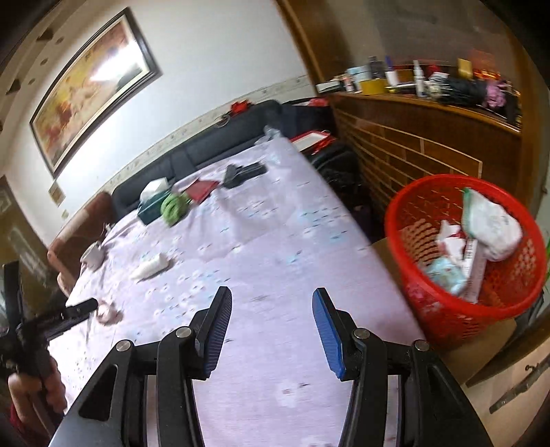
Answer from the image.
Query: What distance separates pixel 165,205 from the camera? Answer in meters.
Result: Depth: 0.500 m.
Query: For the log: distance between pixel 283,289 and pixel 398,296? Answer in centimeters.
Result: About 12.6 cm, straight-line.
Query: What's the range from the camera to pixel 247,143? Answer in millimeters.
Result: It's about 1461 mm away.
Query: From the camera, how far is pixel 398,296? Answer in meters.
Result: Depth: 0.172 m.
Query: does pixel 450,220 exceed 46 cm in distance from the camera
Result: no
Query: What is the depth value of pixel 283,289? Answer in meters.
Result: 0.233 m, roughly.
